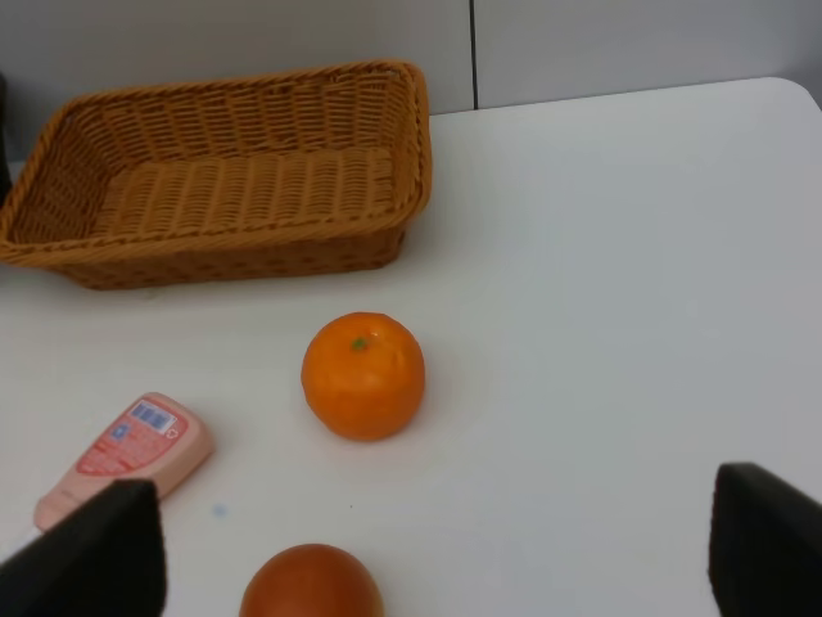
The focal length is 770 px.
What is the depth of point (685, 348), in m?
0.47
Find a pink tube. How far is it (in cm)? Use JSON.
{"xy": [121, 456], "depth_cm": 42.3}
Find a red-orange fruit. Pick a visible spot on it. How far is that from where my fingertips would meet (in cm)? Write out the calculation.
Where the fingertips would meet: at (438, 512), depth ≈ 12.0 cm
Red-orange fruit: at (314, 588), depth ≈ 32.6 cm
Ahead = object depth - fingertip depth = 32.6 - 12.0 = 20.6 cm
Right of the fingertips ≈ -4.4 cm
Down from the fingertips ≈ 8.4 cm
Distance = sqrt(ahead^2 + right^2 + down^2) = sqrt(20.6^2 + (-4.4)^2 + 8.4^2) = 22.7 cm
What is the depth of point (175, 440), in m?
0.43
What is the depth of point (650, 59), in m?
0.65
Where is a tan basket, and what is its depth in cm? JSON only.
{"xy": [226, 252], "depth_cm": 50.9}
